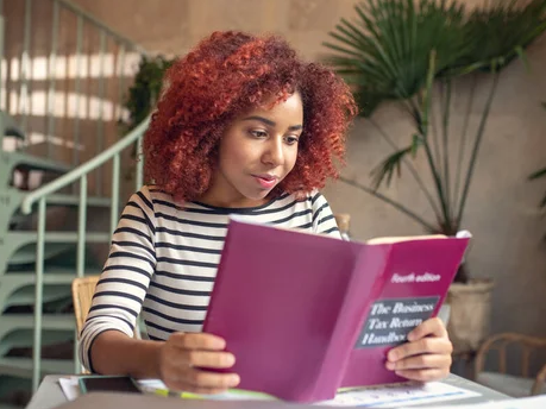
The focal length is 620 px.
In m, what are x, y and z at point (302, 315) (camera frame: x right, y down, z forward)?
(0.03, 0.13, 0.71)

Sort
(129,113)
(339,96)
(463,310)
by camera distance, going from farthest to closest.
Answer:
(129,113) > (463,310) > (339,96)

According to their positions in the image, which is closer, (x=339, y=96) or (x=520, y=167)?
(x=339, y=96)

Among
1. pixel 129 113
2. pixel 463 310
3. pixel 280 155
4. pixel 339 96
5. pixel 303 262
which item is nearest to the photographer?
pixel 303 262

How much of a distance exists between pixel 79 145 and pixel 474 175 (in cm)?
281

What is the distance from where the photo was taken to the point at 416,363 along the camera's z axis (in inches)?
33.6

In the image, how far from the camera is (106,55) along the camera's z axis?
450 centimetres

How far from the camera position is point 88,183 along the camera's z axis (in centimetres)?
454

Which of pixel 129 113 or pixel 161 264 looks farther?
pixel 129 113

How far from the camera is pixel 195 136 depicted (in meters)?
1.22

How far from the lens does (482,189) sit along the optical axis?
3398mm

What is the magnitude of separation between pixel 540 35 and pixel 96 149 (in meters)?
3.01

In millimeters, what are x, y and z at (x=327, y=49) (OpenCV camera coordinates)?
(338, -958, 3817)

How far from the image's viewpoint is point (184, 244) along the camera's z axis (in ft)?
4.03

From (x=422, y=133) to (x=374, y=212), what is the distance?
0.92m

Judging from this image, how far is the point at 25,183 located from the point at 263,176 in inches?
151

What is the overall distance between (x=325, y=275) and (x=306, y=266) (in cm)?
3

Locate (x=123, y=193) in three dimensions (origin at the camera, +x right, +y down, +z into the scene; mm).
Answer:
(-1056, -80, 4384)

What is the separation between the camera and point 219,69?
1183mm

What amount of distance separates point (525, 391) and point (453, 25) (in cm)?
170

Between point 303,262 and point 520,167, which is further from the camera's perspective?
point 520,167

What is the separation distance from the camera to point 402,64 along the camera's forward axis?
3.02 m

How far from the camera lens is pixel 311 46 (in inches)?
155
